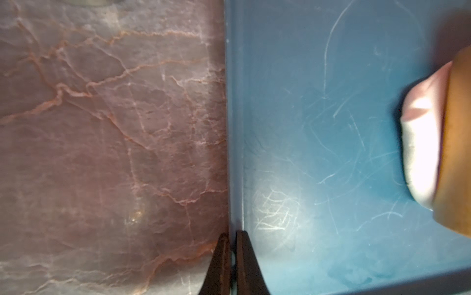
<question>Compared with the right side of the image, does the left side show less or more of the blue tray at pixel (326, 63)?</question>
<answer>less</answer>
<question>Swinging the camera right or left would put the blue tray at pixel (326, 63) closer to the centre of view. Which is it?</question>
<answer>right</answer>
